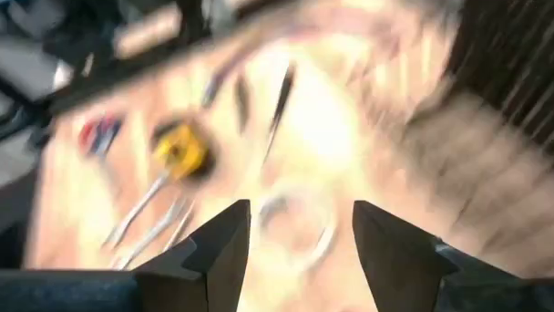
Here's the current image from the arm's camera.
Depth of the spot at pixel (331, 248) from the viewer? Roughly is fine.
33 centimeters
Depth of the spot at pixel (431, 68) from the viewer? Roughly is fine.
42 centimeters
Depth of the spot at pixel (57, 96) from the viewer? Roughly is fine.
60 centimeters
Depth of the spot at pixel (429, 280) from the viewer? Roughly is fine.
6 centimeters
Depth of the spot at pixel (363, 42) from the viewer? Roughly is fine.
48 centimeters
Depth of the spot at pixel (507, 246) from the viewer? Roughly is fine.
29 centimeters
